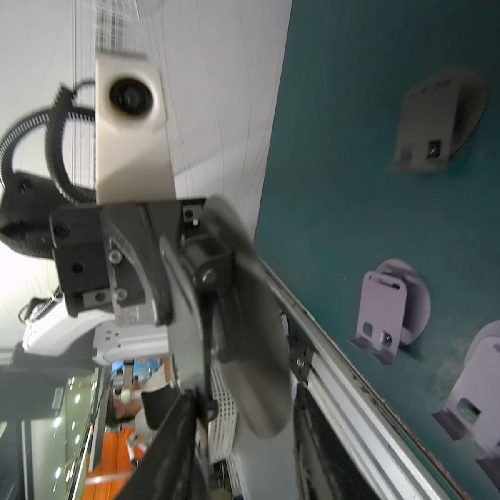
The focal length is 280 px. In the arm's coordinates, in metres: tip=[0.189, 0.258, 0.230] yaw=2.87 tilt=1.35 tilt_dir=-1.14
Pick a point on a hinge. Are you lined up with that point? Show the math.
Hinge: pixel (382, 310)
Where the gripper would land, going straight down: (254, 406)
Gap right in the image ≈ -0.141 m (measured in the arm's xy plane; from this camera angle, the point appears right of the landing spot)
Gap up in the image ≈ 0.063 m
Image right, in the arm's axes = (cos(yaw), sin(yaw)) = (cos(2.87), sin(2.87)) = (-0.963, 0.268)
Image up, in the arm's axes = (-sin(yaw), cos(yaw)) = (-0.268, -0.963)
Move = gap right × image right + gap up × image up = -0.141 × (-0.963, 0.268) + 0.063 × (-0.268, -0.963) = (0.119, -0.098) m
Target = tip + move = (0.189, 0.258) + (0.119, -0.098) = (0.308, 0.160) m
Distance to move = √(0.119² + (-0.098)²) = 0.154 m
Lined up (within 0.02 m)? 0.154 ≥ 0.02, so no
